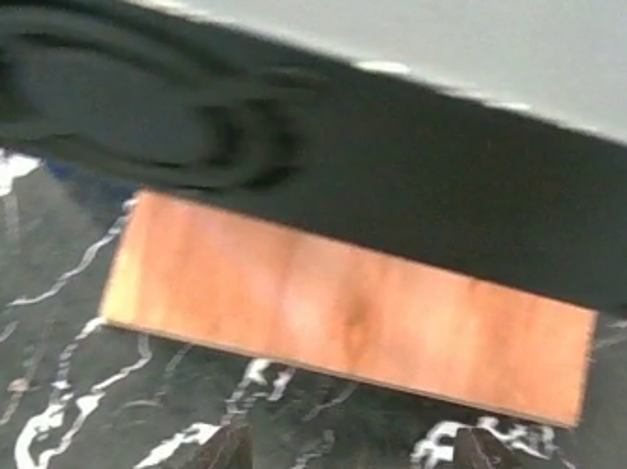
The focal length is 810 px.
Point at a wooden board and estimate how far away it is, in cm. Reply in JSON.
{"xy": [262, 290], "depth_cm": 37.2}
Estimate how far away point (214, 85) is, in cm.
7.0
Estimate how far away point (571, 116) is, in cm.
6.4
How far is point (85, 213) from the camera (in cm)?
38.6
